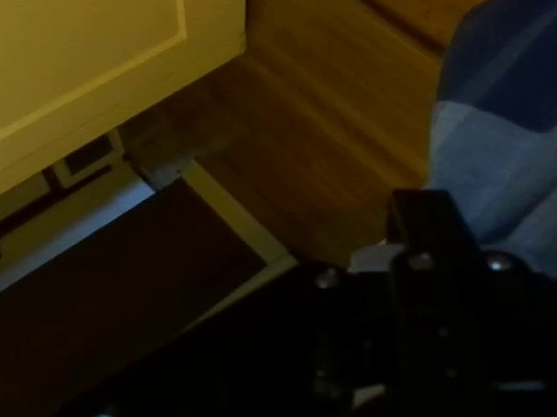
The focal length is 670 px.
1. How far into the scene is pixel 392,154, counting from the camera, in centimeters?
approx. 179 centimeters
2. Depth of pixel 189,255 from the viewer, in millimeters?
approx. 3180 millimeters
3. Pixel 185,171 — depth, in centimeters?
approx. 337 centimeters
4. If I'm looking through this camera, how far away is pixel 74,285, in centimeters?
approx. 321 centimeters
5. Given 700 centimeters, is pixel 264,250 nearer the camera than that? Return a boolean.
true
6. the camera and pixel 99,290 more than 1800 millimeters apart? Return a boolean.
true
